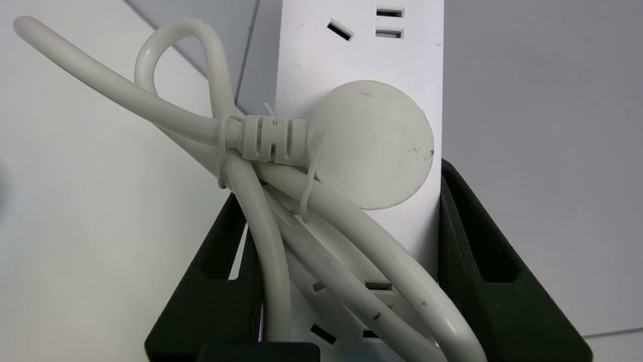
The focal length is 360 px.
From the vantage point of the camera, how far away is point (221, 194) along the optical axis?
0.383m

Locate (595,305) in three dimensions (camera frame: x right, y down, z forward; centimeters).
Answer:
(21.4, 9.7, 28.6)

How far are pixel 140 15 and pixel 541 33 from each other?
0.457 m

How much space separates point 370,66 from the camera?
0.363 ft

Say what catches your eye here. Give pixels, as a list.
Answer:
- tied cord [265,204]

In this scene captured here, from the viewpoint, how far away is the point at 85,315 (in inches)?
11.39

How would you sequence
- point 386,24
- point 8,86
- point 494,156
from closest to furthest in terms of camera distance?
1. point 386,24
2. point 494,156
3. point 8,86

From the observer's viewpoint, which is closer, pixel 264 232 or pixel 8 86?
pixel 264 232

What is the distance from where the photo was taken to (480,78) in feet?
0.798

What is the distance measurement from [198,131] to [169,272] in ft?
0.896

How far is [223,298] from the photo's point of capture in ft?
0.254

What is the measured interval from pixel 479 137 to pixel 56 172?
0.376 m

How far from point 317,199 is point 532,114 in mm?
208

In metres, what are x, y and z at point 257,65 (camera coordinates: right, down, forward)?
(-0.067, -0.119, 0.376)

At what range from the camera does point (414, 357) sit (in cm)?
8.7

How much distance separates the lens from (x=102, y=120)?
37.9 cm

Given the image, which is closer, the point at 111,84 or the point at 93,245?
the point at 111,84

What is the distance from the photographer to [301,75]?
0.109 m
